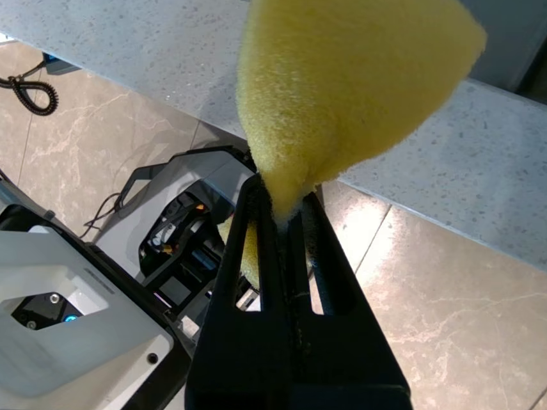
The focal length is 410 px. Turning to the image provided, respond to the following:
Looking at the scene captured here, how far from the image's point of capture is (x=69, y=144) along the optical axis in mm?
1483

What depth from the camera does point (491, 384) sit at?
1298 mm

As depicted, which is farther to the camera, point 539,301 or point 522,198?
point 539,301

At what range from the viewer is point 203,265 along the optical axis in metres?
1.123

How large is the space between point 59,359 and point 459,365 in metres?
1.332

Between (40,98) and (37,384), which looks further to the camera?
(40,98)

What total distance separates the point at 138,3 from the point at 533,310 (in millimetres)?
1316

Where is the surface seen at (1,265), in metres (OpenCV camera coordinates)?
(-0.211, 0.047, 0.300)

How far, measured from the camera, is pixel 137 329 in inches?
15.56

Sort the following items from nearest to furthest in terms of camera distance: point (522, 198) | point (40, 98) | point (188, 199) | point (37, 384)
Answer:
1. point (37, 384)
2. point (522, 198)
3. point (188, 199)
4. point (40, 98)

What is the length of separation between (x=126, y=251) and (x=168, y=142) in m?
0.406

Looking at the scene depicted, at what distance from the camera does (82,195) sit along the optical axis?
150.9 centimetres

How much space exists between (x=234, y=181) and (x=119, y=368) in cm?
74.2

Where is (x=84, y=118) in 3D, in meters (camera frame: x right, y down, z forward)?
(-0.692, -0.318, 1.447)

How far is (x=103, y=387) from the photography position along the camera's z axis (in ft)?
1.180

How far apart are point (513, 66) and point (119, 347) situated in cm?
51.3

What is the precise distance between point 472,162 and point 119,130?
1335 mm

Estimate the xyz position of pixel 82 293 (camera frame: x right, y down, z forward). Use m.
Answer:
(-0.197, 0.092, 0.407)

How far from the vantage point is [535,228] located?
0.304 metres

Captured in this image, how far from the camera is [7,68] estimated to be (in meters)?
1.487

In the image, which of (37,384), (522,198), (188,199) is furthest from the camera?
(188,199)

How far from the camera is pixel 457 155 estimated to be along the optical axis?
0.306 m
